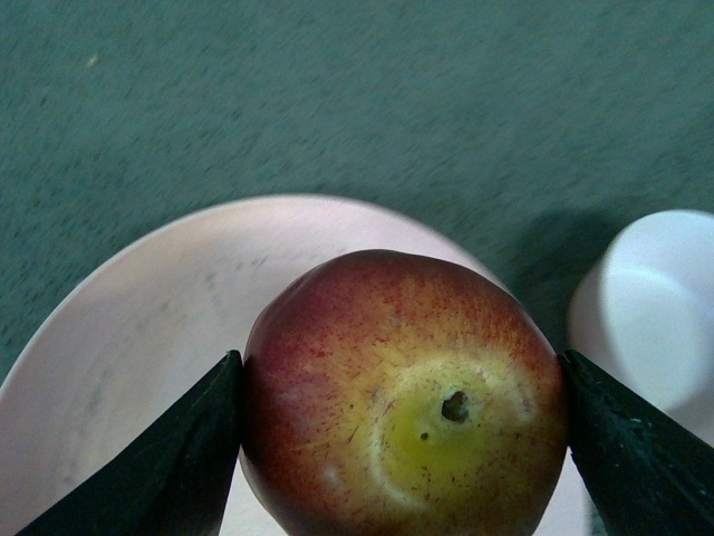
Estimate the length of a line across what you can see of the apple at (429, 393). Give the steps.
Actual span ≈ 6.7 cm
Edges: (245, 393), (565, 393)
Apparent span = 565 - 245 = 320 px
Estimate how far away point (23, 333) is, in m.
0.18
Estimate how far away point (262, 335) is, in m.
0.10
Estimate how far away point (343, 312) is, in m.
0.09
